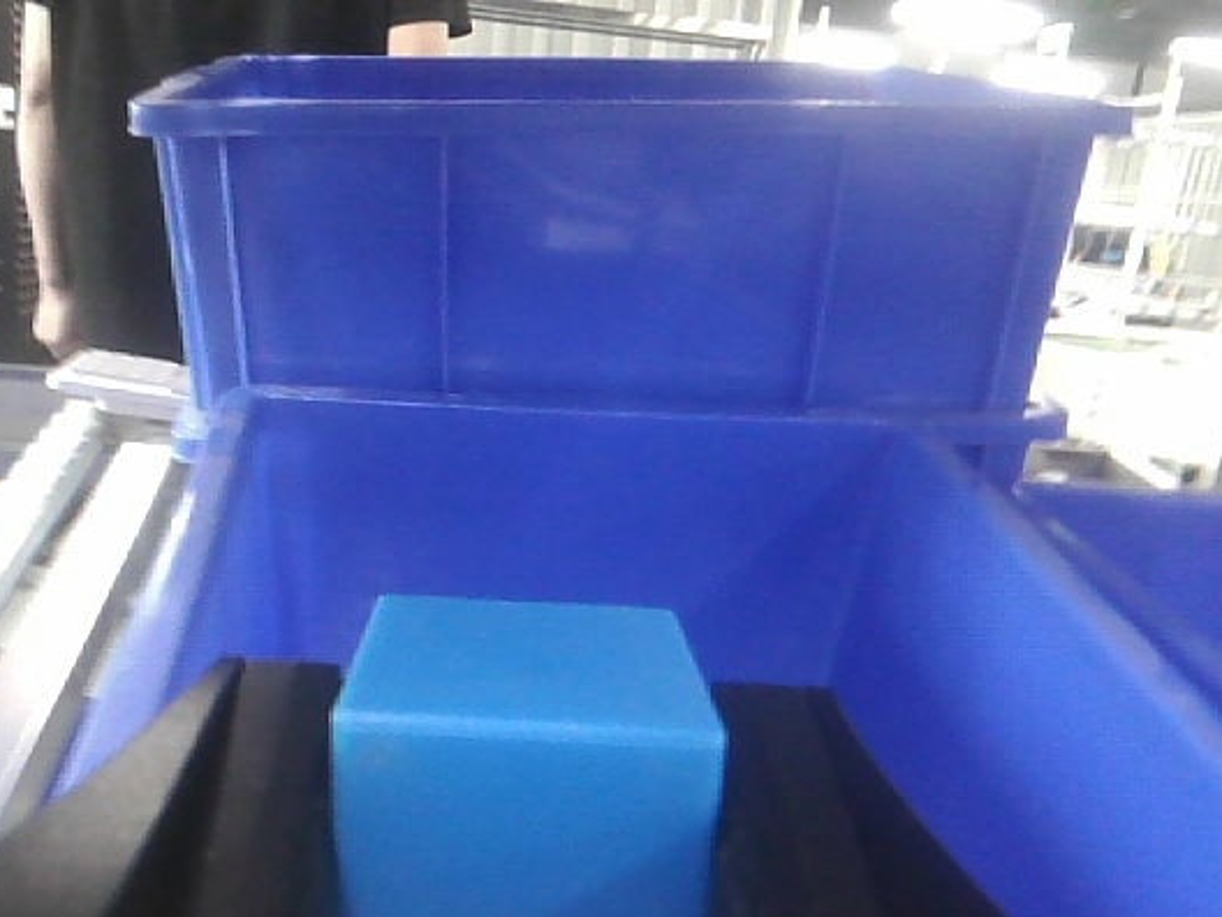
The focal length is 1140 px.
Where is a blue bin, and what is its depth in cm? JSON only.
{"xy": [582, 232], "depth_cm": 55.6}
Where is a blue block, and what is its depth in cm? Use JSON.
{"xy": [531, 746], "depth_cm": 10.7}
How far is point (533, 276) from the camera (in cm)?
56.3
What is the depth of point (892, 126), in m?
0.542
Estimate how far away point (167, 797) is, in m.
0.092
